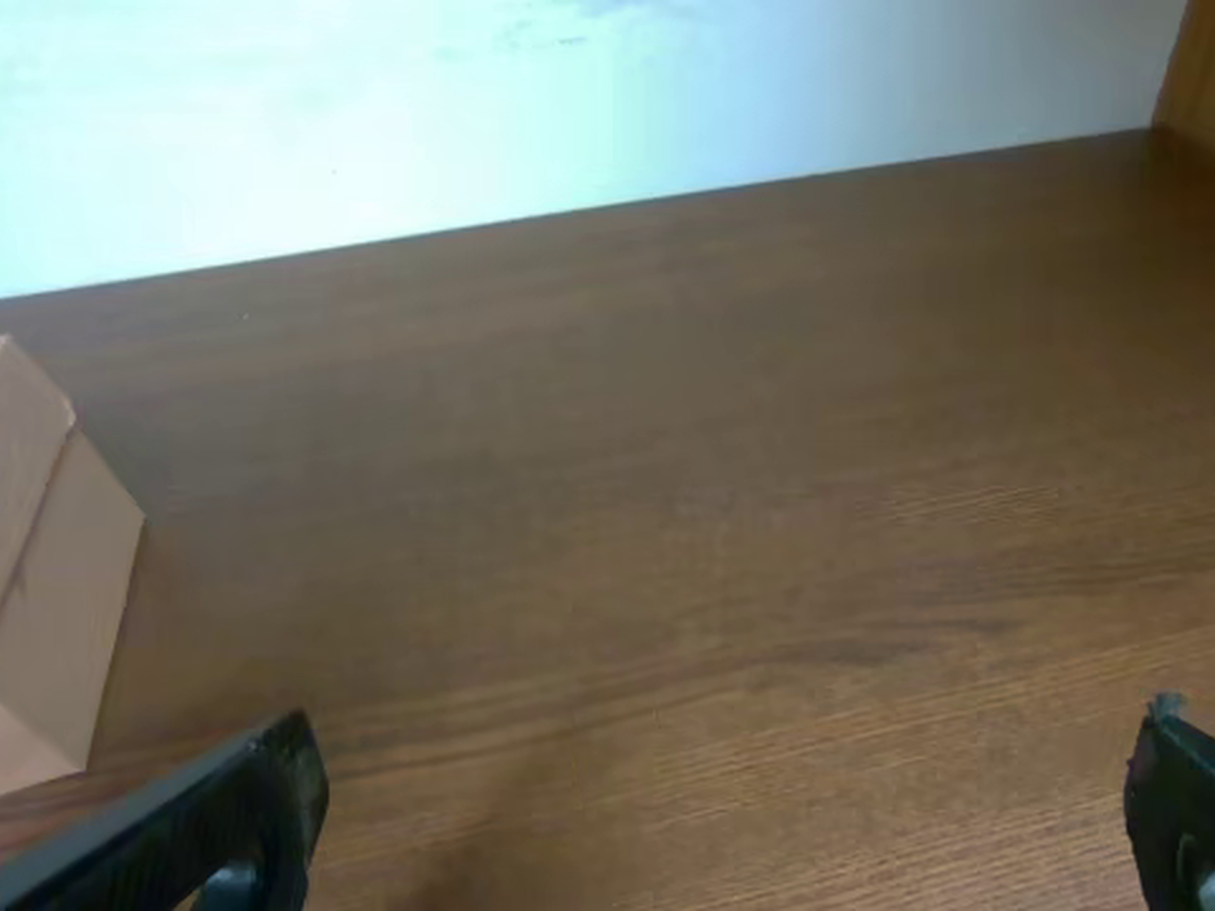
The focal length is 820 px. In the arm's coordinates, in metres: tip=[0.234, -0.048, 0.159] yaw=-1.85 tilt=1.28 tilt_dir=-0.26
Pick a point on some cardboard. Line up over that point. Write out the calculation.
Cardboard: at (16, 661)
Going straight down, the gripper lands: below the image
Offset right in the image ≈ -0.238 m
Offset up in the image ≈ 0.103 m
Image right, in the arm's axes = (cos(yaw), sin(yaw)) = (cos(-1.85), sin(-1.85)) = (-0.276, -0.961)
Image up, in the arm's axes = (-sin(yaw), cos(yaw)) = (0.961, -0.276)
Move = offset right × image right + offset up × image up = -0.238 × (-0.276, -0.961) + 0.103 × (0.961, -0.276) = (0.165, 0.200) m
New position = tip + move = (0.234, -0.048) + (0.165, 0.200) = (0.399, 0.152) m
Length of the move = √(0.165² + 0.200²) = 0.259 m
Already lined up (within 0.02 m)? 0.259 ≥ 0.02, so no
